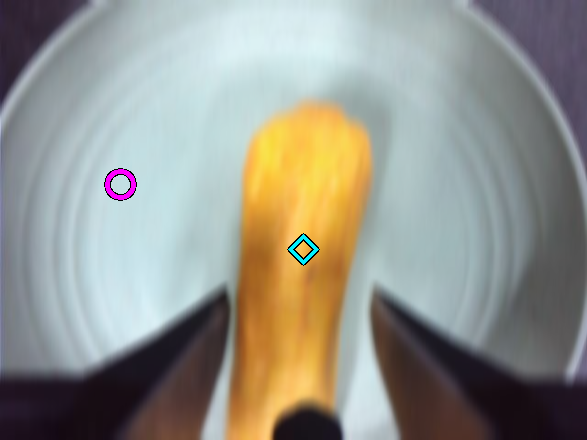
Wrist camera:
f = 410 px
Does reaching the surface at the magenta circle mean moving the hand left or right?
I'd say left.

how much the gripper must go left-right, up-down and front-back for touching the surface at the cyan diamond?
Looks like 0.1 cm to the right, 2.1 cm up and 0.6 cm back.

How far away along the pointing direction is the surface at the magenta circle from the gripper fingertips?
3.4 cm or so.

